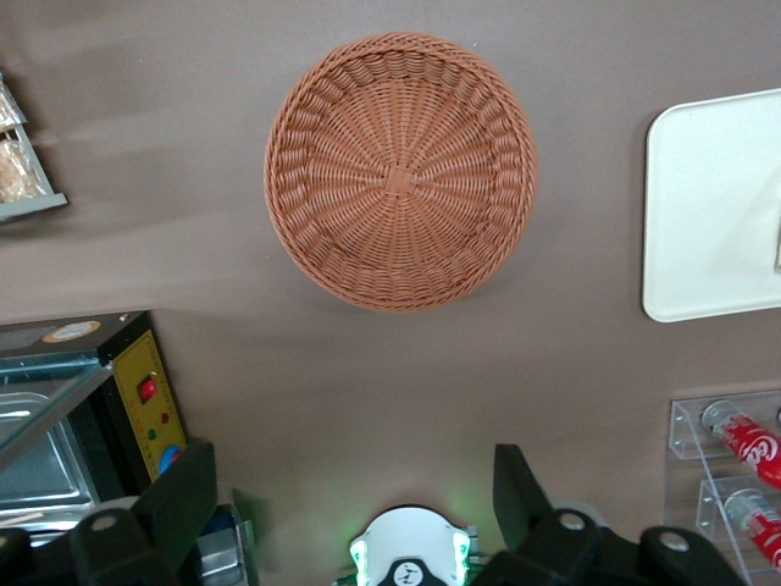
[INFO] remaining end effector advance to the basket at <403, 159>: 40.7 centimeters
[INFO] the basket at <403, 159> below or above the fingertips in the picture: Above
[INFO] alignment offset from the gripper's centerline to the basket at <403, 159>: Right: 2.5 centimeters / up: 14.7 centimeters
